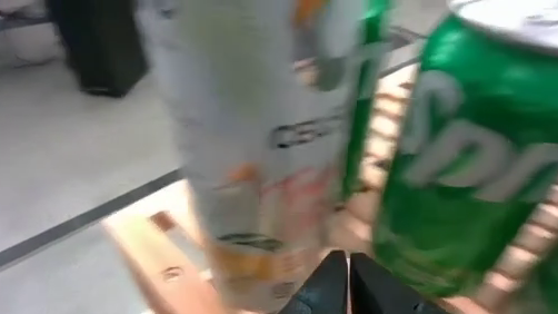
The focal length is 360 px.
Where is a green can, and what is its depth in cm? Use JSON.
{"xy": [516, 89], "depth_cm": 9.8}
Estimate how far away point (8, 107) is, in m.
1.853
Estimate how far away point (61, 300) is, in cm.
117.1
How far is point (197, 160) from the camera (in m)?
0.103
